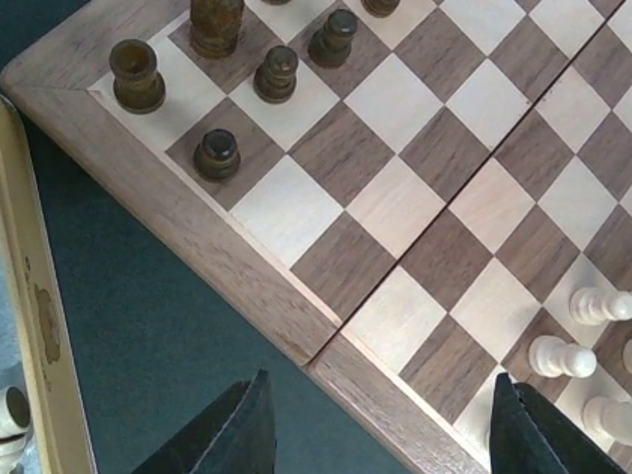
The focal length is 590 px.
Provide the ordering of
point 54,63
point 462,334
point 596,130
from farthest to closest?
point 596,130, point 462,334, point 54,63

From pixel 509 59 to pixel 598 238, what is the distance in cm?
8.7

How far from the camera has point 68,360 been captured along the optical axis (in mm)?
216

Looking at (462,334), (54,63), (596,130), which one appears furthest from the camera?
(596,130)

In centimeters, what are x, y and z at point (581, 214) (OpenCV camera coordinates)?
(11.4, -1.0, 24.4)

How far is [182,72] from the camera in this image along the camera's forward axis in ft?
0.705

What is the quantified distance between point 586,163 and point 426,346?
109 millimetres

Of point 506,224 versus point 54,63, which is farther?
point 506,224

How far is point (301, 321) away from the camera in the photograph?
0.215 m

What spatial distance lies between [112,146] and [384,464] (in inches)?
6.30

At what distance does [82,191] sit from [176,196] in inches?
1.67

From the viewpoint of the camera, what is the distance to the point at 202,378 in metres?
0.231

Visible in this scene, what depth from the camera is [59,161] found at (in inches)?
8.96

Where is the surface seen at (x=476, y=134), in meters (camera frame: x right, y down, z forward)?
(0.066, -0.042, 0.237)

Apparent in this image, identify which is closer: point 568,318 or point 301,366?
point 301,366

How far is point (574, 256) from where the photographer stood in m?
0.242

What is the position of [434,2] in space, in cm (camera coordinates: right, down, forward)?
(4.9, -9.8, 23.9)

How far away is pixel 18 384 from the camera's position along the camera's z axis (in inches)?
8.52

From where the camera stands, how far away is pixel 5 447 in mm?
199

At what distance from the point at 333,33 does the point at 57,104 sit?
0.096 m

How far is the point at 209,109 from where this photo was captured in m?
0.215

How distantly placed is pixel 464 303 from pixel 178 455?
0.176 m

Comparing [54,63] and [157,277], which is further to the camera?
[157,277]
